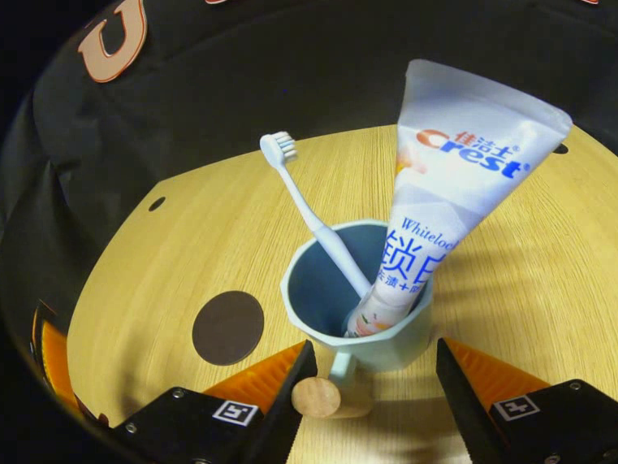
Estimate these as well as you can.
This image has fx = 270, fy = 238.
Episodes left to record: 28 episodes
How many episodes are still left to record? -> There are 28 episodes left to record.
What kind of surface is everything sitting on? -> A light wood-grain tabletop
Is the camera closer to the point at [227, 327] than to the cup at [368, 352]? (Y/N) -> N
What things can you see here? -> I can see a cup with a handle, a toothbrush, a tube of Crest toothpaste, a dark round spot on the table, black fabric and two gripper fingers with orange parts.
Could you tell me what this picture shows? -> A gripper with black and orange fingers is at the handle of a pale blue-grey cup that holds a white toothbrush and a Crest toothpaste tube, on a wooden table with black fabric behind it.
